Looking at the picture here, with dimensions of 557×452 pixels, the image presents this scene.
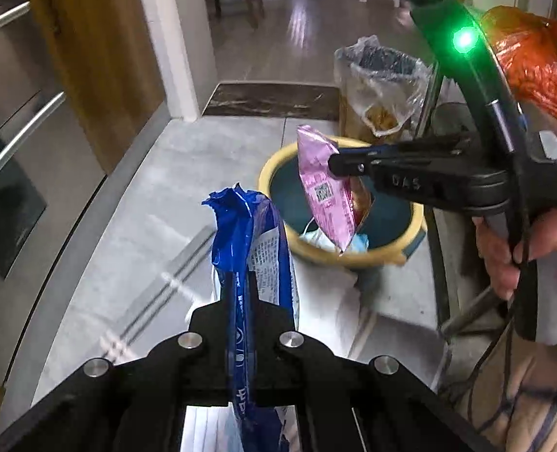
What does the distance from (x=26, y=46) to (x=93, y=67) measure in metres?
0.224

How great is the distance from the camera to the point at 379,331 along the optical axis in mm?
353

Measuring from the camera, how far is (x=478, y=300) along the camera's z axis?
412mm

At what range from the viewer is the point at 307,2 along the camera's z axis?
2383 millimetres

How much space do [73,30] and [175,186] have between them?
1.712 feet

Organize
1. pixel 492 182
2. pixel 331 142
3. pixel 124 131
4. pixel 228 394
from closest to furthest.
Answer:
pixel 228 394 < pixel 492 182 < pixel 331 142 < pixel 124 131

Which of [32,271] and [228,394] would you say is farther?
[32,271]

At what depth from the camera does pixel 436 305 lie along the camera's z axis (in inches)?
23.85

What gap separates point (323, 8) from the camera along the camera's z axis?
2234mm

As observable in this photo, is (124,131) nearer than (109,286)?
No

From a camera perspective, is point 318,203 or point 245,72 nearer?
point 318,203

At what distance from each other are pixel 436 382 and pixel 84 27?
94.0 cm

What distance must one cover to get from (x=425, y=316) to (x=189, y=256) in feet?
1.699

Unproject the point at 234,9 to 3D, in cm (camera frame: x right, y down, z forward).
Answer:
(-33.1, -194.3, 216.5)

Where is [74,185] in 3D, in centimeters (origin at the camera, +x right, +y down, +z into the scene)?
(-47.1, -9.0, 57.7)

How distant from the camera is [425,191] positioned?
0.454ft

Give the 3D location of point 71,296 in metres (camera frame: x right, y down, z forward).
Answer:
(-0.503, 0.184, 0.598)

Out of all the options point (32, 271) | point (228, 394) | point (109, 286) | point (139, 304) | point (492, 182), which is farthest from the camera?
point (109, 286)

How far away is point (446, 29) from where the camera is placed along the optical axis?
100mm

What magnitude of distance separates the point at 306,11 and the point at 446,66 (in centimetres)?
269.5

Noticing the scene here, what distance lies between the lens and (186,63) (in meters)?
0.863

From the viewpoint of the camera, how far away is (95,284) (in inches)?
24.76

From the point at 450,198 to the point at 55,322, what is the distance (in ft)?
2.524
